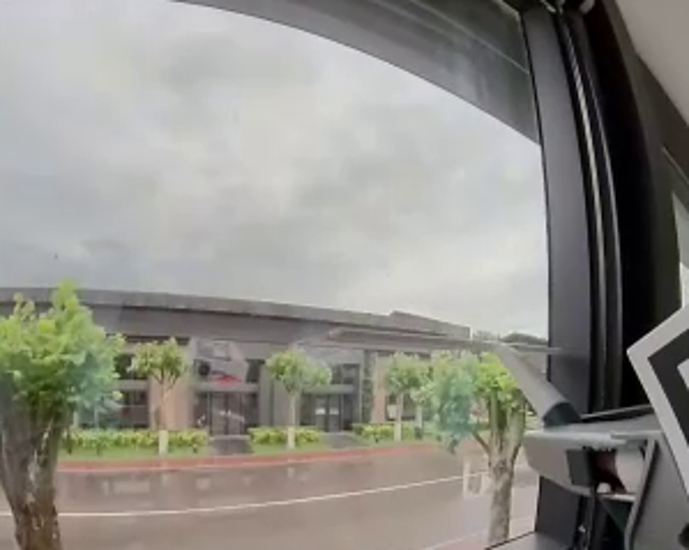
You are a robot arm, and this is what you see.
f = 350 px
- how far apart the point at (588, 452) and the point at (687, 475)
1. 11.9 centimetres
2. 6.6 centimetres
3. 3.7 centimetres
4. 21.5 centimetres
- 2. 6.6 centimetres
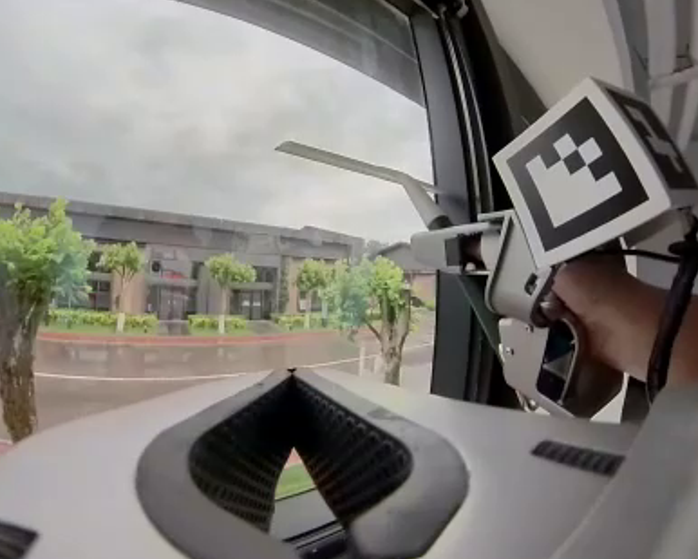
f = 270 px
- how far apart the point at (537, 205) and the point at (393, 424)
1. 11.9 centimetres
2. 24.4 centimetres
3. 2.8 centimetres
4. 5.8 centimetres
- 1. 11.9 centimetres
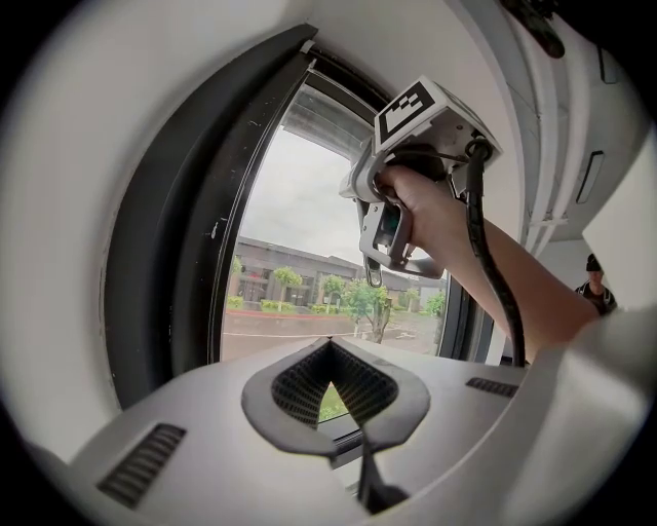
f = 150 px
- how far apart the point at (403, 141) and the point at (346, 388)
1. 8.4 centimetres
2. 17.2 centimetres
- 2. 17.2 centimetres
